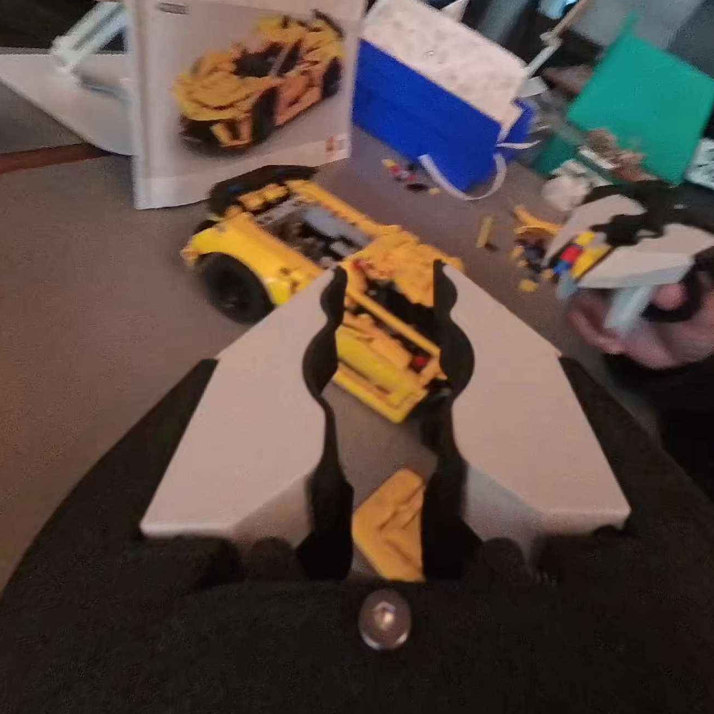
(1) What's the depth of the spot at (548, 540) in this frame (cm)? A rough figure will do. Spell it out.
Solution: six centimetres
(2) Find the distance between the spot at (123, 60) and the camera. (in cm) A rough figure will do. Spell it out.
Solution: forty-five centimetres
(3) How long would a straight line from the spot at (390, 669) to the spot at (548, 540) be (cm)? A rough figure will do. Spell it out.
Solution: three centimetres
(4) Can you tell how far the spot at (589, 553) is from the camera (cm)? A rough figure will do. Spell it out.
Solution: six centimetres
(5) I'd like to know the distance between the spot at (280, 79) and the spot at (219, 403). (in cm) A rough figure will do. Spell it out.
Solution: thirty-eight centimetres
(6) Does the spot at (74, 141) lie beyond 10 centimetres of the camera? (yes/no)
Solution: yes
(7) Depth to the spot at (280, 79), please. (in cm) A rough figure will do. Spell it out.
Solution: thirty-seven centimetres
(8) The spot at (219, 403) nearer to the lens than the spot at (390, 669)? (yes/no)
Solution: no
